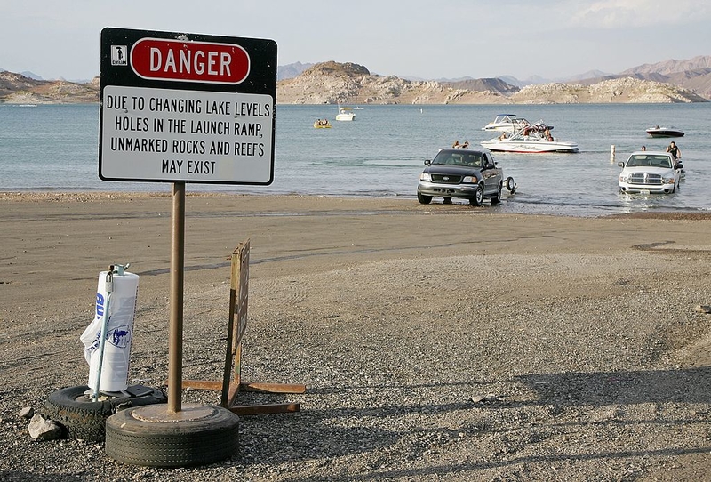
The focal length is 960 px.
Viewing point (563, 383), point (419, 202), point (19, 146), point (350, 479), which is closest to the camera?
point (350, 479)

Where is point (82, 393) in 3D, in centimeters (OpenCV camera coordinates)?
(-169, 94, 593)

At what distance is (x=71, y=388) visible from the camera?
597cm

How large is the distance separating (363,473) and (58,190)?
29282 millimetres

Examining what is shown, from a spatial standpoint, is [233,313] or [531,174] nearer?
[233,313]

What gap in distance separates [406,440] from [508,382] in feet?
5.50

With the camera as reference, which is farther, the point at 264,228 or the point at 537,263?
the point at 264,228

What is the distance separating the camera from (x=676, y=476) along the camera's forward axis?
527 cm

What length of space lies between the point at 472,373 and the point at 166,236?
1058 cm

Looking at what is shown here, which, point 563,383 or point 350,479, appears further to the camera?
point 563,383

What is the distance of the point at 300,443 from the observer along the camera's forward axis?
18.7 feet

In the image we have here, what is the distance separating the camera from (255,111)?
5324 mm

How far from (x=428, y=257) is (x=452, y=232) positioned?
13.9 ft

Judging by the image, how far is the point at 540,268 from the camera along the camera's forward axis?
1351 centimetres

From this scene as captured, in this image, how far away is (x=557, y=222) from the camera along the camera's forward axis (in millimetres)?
22250

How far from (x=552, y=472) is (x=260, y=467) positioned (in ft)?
5.27

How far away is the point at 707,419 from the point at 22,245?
39.7 feet

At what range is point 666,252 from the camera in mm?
16234

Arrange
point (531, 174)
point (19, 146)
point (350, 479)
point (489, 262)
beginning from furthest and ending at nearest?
point (19, 146) → point (531, 174) → point (489, 262) → point (350, 479)

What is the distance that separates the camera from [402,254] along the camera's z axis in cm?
1577

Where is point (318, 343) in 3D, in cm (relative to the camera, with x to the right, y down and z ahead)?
(-33, 90, 844)

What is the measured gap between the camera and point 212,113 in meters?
5.25

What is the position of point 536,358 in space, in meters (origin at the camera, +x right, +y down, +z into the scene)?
(1.52, 0.99, 8.05)
